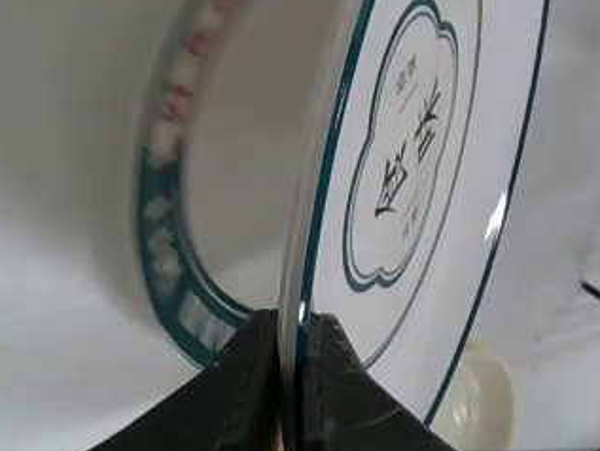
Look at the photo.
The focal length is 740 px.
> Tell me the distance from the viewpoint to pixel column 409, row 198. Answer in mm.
Roughly 189 mm.
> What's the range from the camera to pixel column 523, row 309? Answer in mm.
Roughly 439 mm.
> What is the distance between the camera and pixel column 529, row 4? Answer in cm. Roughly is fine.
Roughly 21 cm.
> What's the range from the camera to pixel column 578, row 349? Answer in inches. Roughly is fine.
Roughly 21 in.
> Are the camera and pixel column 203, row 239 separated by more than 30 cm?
No.
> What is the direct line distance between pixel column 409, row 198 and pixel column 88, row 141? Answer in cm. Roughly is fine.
Roughly 8 cm.
